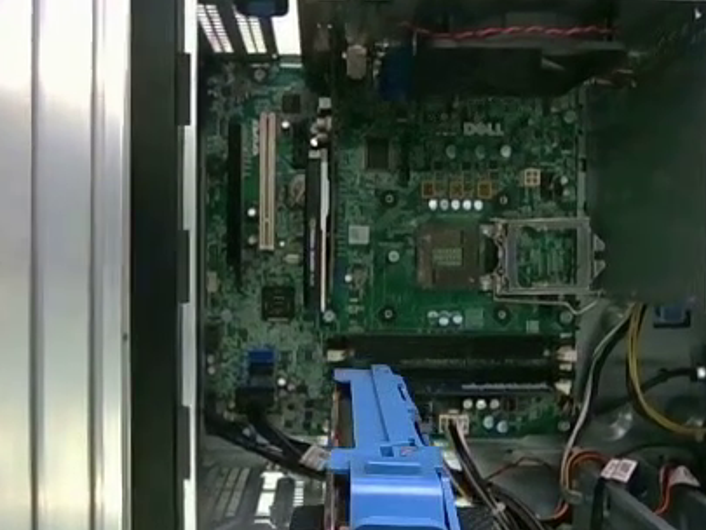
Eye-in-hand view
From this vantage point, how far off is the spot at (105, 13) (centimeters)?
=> approx. 46.0 centimetres
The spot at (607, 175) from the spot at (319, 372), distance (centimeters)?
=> approx. 21.9 centimetres
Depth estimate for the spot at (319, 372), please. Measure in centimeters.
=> approx. 44.9 centimetres
